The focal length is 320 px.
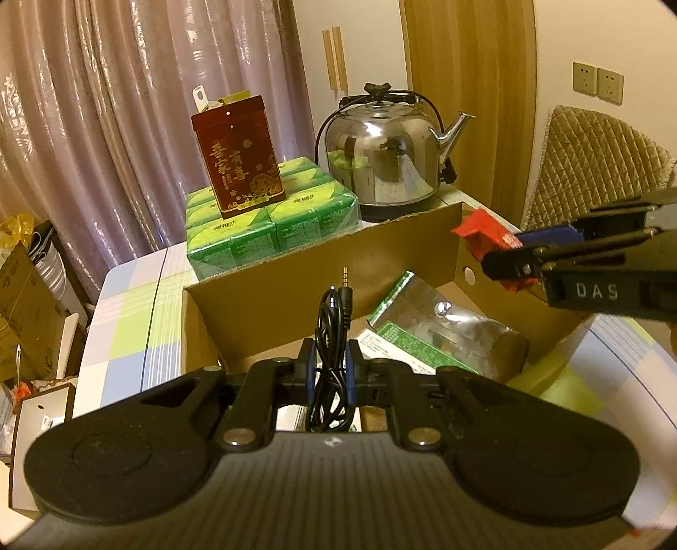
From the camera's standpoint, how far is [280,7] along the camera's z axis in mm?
994

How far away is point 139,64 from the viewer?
0.910 m

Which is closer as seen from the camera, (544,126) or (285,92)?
(544,126)

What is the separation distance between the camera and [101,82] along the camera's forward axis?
843mm

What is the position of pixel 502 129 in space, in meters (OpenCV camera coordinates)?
(0.499, -0.416, 0.766)

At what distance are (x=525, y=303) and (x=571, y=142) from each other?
702 millimetres

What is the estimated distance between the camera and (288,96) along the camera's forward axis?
4.099ft

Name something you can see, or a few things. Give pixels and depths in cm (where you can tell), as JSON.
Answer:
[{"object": "silver foil pouch", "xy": [456, 325], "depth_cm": 30.0}, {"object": "coiled black audio cable", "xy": [334, 337]}, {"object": "open cardboard box", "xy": [270, 291], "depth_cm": 32.9}]

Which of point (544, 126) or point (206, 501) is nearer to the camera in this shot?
point (206, 501)

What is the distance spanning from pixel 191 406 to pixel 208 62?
1.426 meters

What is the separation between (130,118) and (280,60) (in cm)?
69.3

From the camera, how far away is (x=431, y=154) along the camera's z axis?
54.1 centimetres

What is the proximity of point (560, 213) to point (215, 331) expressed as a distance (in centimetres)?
95.0

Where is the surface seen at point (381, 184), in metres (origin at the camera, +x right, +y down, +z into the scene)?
(0.087, -0.155, 0.551)

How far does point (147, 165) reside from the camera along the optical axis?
3.789ft

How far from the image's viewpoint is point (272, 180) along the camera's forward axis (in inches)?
17.97

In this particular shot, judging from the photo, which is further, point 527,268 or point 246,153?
point 246,153

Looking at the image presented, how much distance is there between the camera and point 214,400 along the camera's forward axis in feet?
0.262
